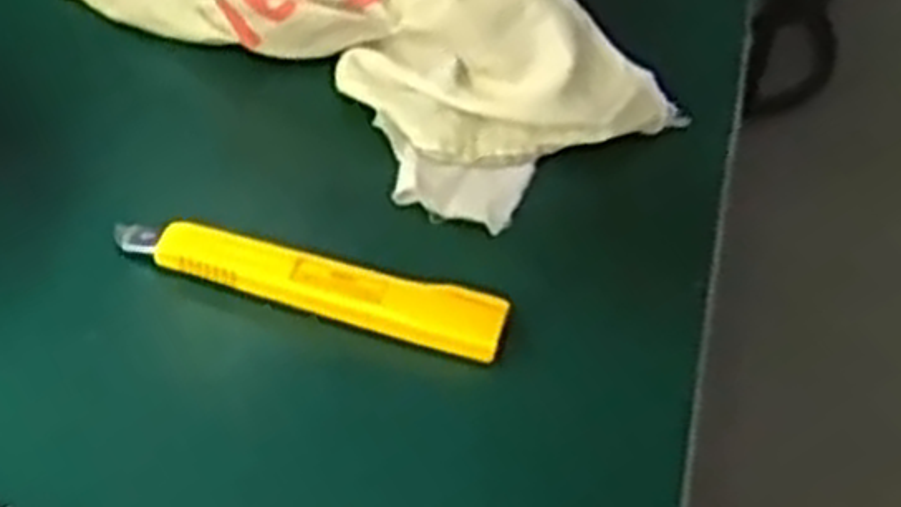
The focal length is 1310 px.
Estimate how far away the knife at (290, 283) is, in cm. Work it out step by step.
Edge pixels: (118, 230), (503, 334)
True span across the line of sight ≈ 12.7 cm
Apparent span = √((503 − 118)² + (334 − 230)²) = 399 px
Depth = focal length × true span / apparent span = 1310 × 12.7 / 399 = 41.7 cm
